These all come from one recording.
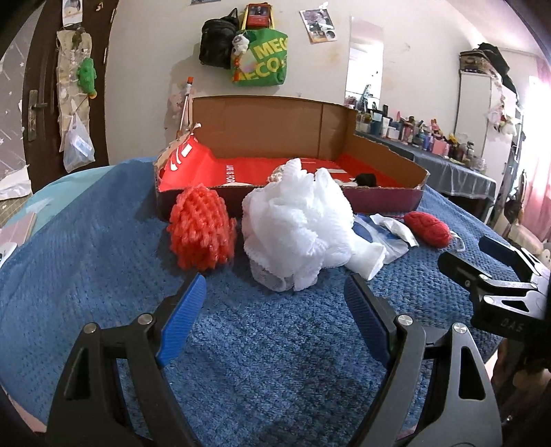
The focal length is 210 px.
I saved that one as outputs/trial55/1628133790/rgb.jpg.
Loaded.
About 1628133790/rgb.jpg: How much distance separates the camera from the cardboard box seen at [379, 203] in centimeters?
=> 25.0 cm
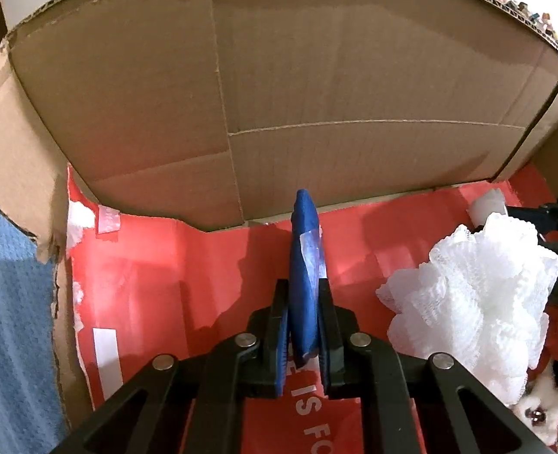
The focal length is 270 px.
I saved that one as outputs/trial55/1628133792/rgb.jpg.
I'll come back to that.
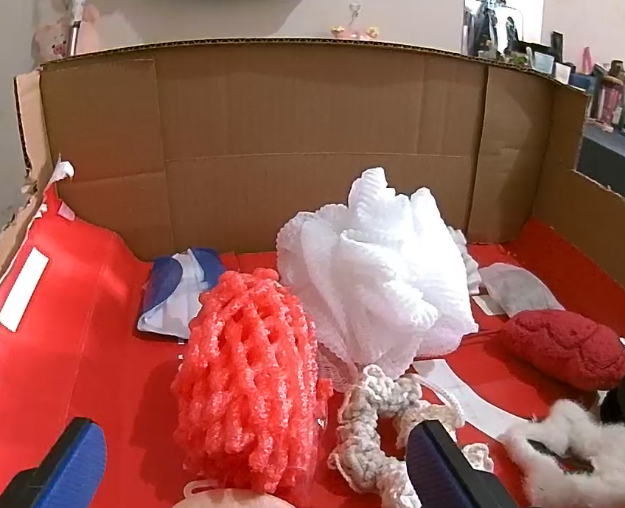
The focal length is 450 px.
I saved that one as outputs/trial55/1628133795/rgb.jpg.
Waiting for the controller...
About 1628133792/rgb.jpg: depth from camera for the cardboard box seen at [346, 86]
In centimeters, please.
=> 8.4 cm
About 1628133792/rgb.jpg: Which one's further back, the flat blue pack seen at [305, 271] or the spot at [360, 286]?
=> the spot at [360, 286]
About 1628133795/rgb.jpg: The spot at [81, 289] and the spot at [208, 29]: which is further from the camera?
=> the spot at [208, 29]
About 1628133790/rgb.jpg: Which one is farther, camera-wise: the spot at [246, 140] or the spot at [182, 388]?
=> the spot at [246, 140]
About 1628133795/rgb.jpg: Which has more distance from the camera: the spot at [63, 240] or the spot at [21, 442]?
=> the spot at [63, 240]
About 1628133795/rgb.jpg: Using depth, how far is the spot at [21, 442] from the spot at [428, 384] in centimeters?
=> 16.9 cm
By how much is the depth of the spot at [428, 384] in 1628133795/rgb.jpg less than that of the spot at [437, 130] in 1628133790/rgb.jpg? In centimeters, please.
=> 110.0 cm
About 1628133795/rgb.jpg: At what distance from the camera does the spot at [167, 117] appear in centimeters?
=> 24.3 cm
